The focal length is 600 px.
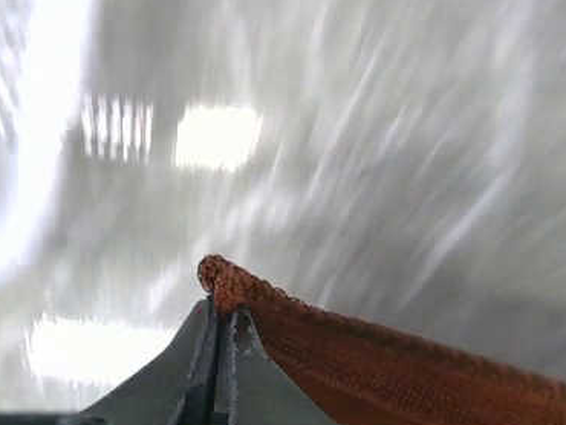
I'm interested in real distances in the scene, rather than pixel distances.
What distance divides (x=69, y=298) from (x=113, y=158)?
0.07 metres

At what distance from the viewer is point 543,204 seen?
10.89 inches

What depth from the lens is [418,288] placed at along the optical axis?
0.920ft

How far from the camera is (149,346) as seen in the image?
28.3 cm

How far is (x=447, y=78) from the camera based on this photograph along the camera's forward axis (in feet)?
0.89

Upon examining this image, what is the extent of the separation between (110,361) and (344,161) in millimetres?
147

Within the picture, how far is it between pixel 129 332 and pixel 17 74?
13.0 cm

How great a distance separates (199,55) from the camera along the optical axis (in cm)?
26.7

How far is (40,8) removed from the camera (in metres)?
0.26

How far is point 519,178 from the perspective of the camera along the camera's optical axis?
0.28 m

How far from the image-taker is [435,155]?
0.27 m

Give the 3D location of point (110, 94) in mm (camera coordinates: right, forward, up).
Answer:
(-78, 269, 53)

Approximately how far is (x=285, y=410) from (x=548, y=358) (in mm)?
243

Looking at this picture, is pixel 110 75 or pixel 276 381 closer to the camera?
pixel 276 381

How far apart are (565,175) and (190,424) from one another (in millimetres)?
247

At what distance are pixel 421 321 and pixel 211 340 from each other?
0.619 ft

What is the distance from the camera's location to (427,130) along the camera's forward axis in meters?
0.27

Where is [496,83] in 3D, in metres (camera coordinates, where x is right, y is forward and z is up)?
(0.093, 0.270, 0.056)

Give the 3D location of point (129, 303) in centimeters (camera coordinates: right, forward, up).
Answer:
(-7.3, 28.0, -4.3)
